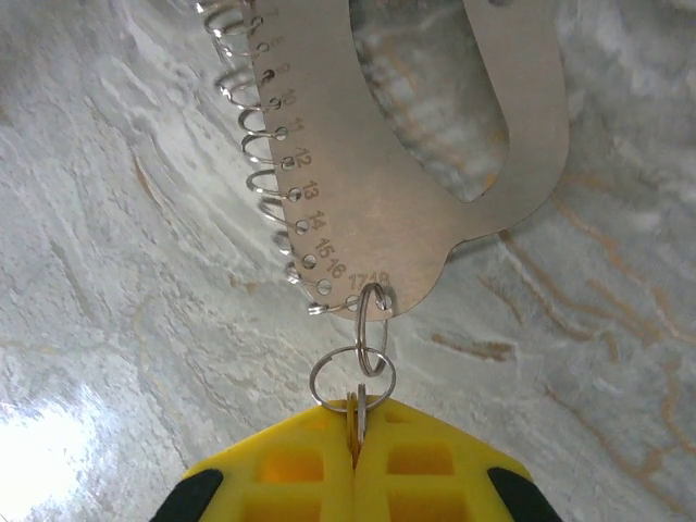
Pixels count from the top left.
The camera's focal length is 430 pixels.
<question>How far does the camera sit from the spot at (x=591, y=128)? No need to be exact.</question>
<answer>The distance from the camera to the spot at (x=591, y=128) is 4 inches.</answer>
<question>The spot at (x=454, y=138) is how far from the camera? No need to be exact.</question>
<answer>The spot at (x=454, y=138) lies at roughly 5 inches from the camera.</answer>
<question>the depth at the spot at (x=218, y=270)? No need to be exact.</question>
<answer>The estimated depth of the spot at (x=218, y=270) from the camera is 6 inches.</answer>
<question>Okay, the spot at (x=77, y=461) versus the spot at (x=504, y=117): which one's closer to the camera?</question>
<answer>Looking at the spot at (x=77, y=461) and the spot at (x=504, y=117), what sits nearer the lens is the spot at (x=504, y=117).</answer>
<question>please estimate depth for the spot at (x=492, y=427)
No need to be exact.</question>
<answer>The scene depth at the spot at (x=492, y=427) is 5 inches.</answer>
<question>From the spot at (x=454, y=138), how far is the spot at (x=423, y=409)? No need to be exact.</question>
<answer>The spot at (x=454, y=138) and the spot at (x=423, y=409) are 3 inches apart.</answer>
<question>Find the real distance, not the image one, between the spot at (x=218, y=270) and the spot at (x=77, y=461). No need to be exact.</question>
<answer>The spot at (x=77, y=461) lies at a distance from the spot at (x=218, y=270) of about 4 inches.</answer>
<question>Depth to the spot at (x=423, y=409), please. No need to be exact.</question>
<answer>Looking through the camera, the spot at (x=423, y=409) is about 5 inches away.</answer>
